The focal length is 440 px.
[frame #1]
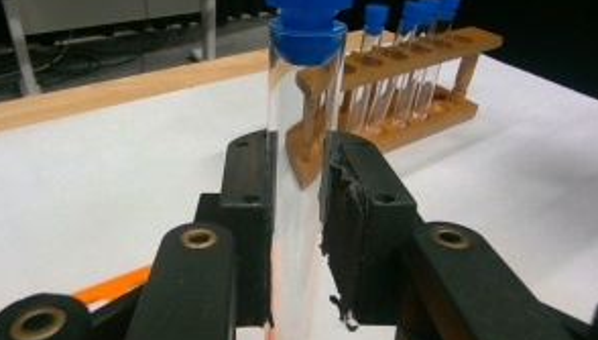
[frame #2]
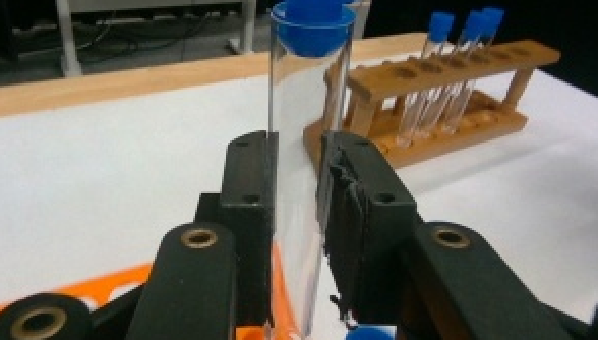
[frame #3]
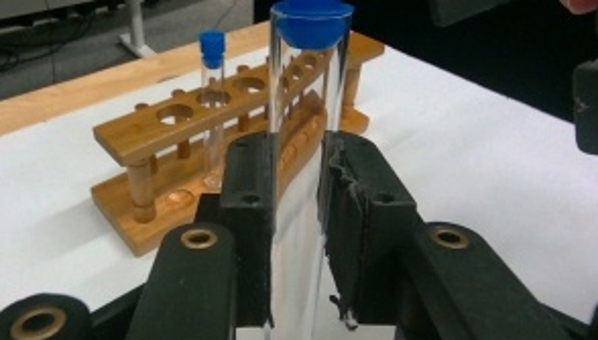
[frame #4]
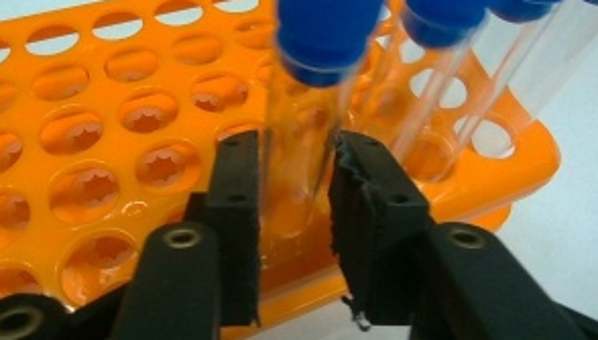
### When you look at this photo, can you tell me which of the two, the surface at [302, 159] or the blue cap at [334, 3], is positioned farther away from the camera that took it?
The surface at [302, 159]

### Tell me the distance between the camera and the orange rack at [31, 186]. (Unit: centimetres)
Around 11cm

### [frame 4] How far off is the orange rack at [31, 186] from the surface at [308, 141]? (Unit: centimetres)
Around 8cm

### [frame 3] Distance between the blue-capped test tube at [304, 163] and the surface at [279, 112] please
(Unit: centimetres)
Around 1cm

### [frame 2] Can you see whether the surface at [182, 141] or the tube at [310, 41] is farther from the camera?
The surface at [182, 141]

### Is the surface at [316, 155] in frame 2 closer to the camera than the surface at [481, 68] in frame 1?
Yes

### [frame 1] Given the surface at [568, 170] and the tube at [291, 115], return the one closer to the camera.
The tube at [291, 115]

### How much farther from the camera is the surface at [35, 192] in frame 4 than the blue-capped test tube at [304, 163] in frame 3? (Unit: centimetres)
3cm

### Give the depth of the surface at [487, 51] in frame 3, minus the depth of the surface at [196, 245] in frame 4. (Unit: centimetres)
91cm

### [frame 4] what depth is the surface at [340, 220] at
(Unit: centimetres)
Around 9cm

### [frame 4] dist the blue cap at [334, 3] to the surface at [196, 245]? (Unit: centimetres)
Around 4cm

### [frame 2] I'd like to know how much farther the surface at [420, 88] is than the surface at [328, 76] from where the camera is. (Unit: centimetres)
Around 28cm

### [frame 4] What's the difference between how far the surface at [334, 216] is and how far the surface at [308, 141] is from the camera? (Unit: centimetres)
Around 2cm

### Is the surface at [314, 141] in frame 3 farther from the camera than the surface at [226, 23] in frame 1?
No

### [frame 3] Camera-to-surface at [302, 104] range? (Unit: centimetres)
Around 7cm

